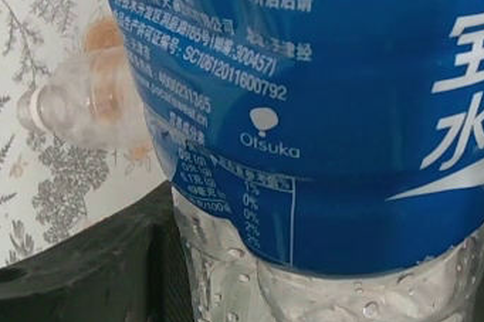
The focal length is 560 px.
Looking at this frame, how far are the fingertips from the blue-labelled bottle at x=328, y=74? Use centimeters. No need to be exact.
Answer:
9 centimeters
